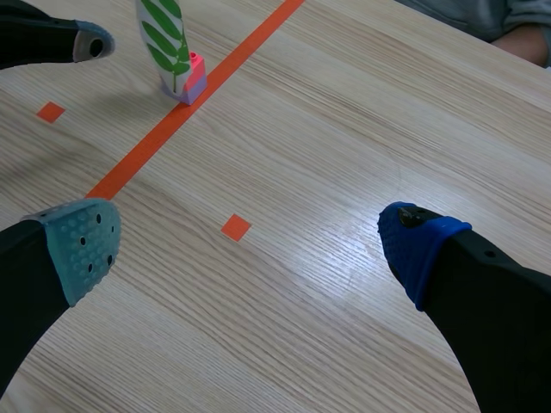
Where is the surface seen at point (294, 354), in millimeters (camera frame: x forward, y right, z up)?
(262, 11, -117)

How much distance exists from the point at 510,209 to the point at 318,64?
26.4 centimetres

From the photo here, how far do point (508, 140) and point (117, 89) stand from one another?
43.7 cm

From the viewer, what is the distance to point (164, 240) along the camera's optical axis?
0.288m

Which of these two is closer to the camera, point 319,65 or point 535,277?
point 535,277

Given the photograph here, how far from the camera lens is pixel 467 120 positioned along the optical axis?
1.275 ft

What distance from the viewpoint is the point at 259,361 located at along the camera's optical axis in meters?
0.257

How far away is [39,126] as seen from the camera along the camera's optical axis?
0.319 metres

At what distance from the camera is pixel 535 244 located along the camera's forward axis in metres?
0.329

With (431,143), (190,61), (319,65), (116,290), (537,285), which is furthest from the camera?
(319,65)

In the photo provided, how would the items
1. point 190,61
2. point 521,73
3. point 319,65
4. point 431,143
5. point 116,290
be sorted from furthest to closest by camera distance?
point 521,73 → point 319,65 → point 431,143 → point 190,61 → point 116,290

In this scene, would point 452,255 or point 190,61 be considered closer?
point 452,255

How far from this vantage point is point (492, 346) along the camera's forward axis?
7.2cm

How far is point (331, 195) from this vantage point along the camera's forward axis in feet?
1.070

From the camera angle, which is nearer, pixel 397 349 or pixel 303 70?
pixel 397 349

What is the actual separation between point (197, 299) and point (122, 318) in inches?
2.27

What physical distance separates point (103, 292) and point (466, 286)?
266 millimetres

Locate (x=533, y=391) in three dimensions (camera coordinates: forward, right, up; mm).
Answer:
(62, 47, -35)

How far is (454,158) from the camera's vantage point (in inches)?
14.27

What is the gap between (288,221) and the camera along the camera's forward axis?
30.9cm

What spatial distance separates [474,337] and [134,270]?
25.7 cm

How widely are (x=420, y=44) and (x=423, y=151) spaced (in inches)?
6.77

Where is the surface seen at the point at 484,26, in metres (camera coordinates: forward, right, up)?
(0.571, 0.350, 0.308)
